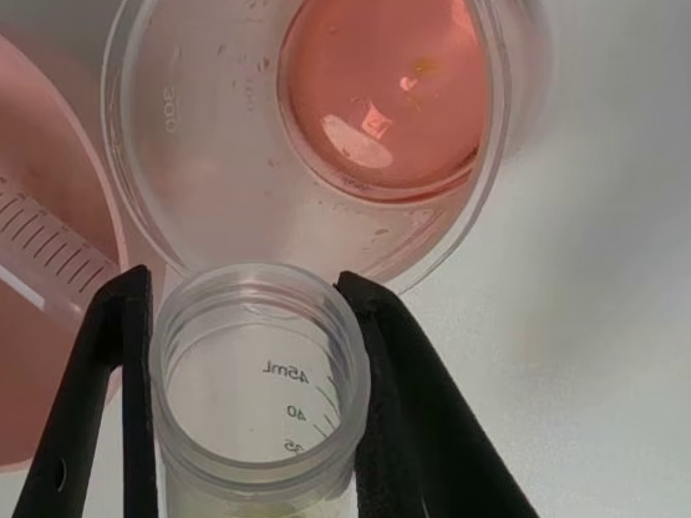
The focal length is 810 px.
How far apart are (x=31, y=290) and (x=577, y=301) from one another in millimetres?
171

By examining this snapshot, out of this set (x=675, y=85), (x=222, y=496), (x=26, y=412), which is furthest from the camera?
(x=26, y=412)

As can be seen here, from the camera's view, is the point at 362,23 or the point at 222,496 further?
the point at 362,23

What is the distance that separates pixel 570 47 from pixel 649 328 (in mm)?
84

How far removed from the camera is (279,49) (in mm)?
259

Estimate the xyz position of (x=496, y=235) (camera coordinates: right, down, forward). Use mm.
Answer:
(44, -6, 261)

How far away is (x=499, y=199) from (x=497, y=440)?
0.262 feet

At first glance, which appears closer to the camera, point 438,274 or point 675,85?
point 675,85

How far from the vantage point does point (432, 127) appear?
0.255m

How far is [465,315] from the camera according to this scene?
10.61 inches

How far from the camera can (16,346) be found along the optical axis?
0.954 feet

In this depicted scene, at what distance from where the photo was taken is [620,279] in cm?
25.5

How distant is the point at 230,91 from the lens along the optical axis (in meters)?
0.266

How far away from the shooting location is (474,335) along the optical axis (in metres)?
0.270

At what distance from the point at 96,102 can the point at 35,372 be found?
0.114 meters

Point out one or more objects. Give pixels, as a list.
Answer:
- beaker [314, 92]

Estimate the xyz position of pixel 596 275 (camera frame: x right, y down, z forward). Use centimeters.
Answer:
(7.1, 0.6, 25.6)

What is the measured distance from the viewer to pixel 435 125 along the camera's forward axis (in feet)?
0.834
